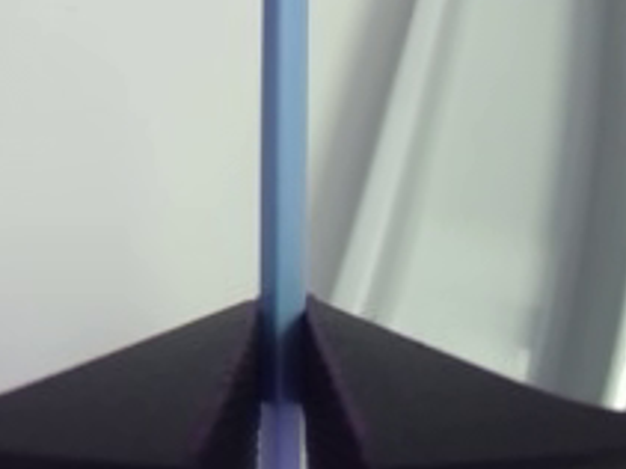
the depth at point (54,182)?
Answer: 0.247 m
the depth at point (354,111)?
Answer: 0.256 m
Can you tell if point (603,203) is closer to the camera than point (137,87)? Reply YES or NO.
Answer: YES
In this photo, does point (345,227) lie less than 0.58 m from the point the shot was taken from? Reply YES or NO.
Answer: YES
Point (585,22) is how far from the camera?
Answer: 0.267 m
